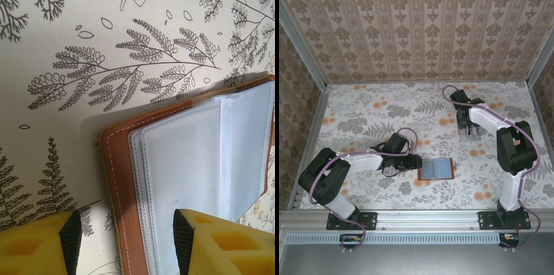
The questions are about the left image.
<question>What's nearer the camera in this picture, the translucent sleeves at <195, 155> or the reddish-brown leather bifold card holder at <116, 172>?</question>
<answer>The reddish-brown leather bifold card holder</answer>
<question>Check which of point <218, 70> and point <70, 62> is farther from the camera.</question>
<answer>Point <218, 70></answer>
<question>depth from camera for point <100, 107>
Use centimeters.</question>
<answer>9.0 centimeters</answer>
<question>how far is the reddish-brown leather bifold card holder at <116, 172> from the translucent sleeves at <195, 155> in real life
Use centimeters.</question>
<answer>5.1 centimeters</answer>
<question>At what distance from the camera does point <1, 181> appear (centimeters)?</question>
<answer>7.1 centimeters</answer>
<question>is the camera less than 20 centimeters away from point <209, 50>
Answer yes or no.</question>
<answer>Yes</answer>
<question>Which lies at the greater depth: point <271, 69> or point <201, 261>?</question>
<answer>Point <271, 69></answer>
